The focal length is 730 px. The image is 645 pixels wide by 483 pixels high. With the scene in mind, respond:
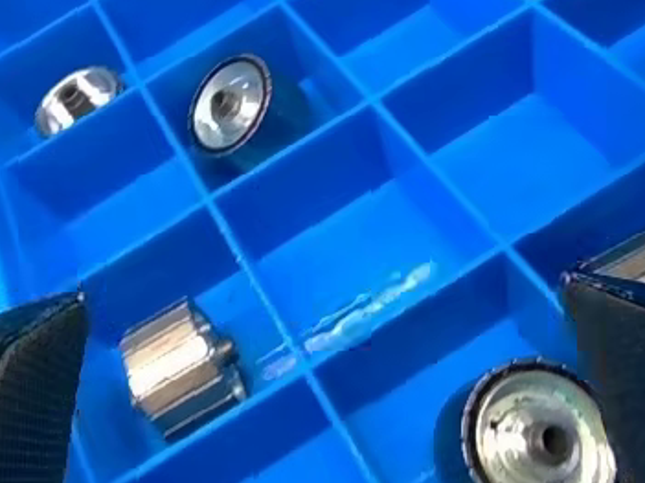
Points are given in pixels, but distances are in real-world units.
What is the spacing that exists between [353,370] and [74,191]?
12.2 centimetres

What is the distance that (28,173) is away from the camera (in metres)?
0.225

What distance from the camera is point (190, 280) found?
20.9 centimetres

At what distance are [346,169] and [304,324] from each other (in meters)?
0.046

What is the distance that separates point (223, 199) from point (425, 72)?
66 millimetres

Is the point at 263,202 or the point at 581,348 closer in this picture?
the point at 581,348

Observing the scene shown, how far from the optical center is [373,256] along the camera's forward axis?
21.2 cm

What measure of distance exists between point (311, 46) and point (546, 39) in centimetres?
6.8

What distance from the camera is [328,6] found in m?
0.243

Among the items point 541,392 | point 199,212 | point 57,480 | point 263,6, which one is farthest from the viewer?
point 263,6

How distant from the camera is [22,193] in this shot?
0.222 metres

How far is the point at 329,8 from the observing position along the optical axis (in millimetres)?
243

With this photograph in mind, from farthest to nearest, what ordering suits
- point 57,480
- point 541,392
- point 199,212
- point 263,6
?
point 263,6 > point 199,212 > point 541,392 > point 57,480

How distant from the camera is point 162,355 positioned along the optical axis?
0.178 meters

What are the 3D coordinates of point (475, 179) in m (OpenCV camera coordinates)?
(0.045, -0.018, 0.218)

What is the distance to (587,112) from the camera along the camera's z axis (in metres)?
0.206

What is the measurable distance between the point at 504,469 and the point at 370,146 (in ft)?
0.316

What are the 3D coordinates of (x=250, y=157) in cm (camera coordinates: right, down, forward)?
(-2.2, -2.6, 22.1)

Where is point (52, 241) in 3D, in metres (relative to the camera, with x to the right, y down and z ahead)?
(-0.085, 0.000, 0.223)

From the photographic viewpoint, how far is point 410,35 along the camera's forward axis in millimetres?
254

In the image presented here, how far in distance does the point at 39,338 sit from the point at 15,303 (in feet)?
0.322

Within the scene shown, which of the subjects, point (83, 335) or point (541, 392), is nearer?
point (83, 335)

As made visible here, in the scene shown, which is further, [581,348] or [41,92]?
[41,92]
